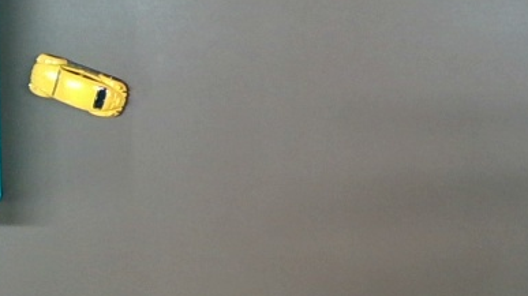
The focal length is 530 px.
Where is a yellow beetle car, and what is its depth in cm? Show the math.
Position in the image: (75, 85)
Edges: (31, 70), (126, 102)
Apparent size = √((126 − 31)² + (102 − 70)²) = 100 px
Actual size ≈ 10.7 cm
Depth = focal length × actual size ÷ apparent size = 530 × 10.7 ÷ 100 = 56.7 cm
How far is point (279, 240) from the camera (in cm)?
66.4
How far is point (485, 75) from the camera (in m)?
0.641
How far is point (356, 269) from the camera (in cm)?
67.7
